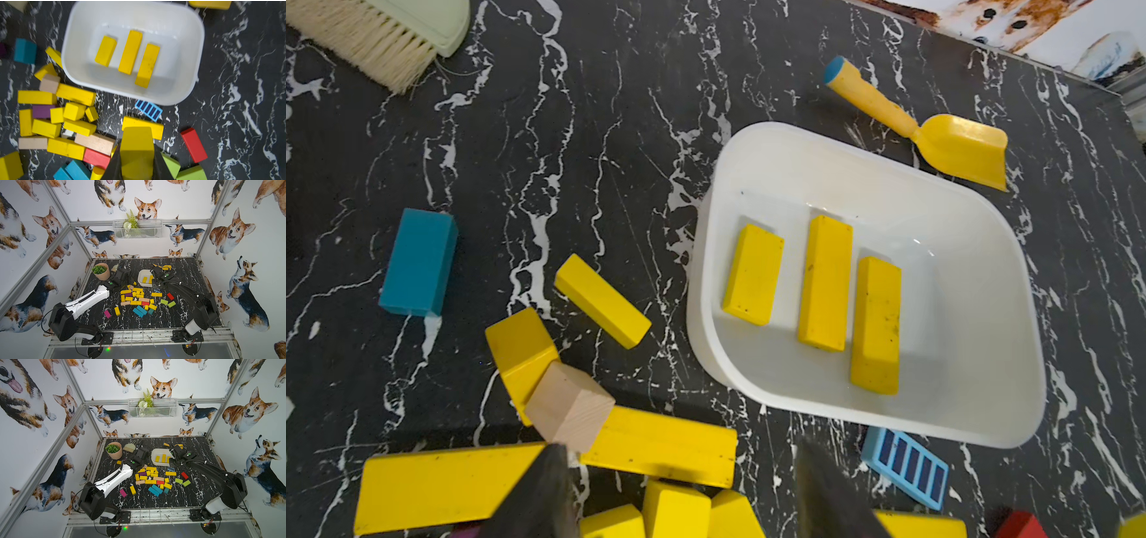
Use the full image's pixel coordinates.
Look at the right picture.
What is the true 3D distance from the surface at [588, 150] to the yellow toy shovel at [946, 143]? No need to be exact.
33 centimeters
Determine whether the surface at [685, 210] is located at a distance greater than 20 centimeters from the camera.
yes
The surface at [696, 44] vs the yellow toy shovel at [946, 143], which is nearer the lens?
the surface at [696, 44]
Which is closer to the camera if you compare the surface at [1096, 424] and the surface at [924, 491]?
the surface at [924, 491]
